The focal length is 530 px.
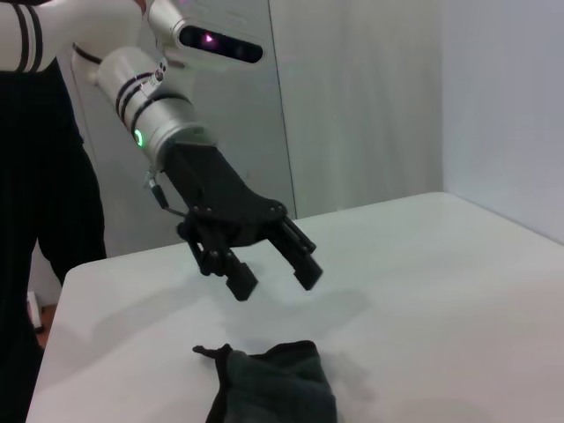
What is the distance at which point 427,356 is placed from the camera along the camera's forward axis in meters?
0.472

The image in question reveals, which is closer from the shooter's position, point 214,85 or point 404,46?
point 404,46

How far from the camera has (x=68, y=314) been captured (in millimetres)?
607

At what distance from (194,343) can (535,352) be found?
0.311m

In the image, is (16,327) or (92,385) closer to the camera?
(92,385)

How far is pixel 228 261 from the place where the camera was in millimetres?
392

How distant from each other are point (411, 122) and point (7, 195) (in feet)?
3.037

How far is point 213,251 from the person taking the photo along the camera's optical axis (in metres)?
0.399

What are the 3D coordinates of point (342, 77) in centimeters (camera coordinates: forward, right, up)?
(153.7, 15.7, 38.9)

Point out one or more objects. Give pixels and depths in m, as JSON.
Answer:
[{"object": "rag", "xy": [275, 389], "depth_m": 0.416}]

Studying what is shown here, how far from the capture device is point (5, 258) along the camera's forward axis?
123.3 cm

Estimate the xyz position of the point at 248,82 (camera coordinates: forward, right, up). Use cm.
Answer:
(209.4, -15.2, 51.4)

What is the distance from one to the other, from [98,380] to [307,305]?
0.217 metres

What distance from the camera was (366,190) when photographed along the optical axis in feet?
5.009

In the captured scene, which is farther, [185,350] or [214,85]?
[214,85]

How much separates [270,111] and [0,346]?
129.7 cm

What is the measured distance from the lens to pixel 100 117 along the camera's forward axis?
6.356 feet

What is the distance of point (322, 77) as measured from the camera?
167.6cm
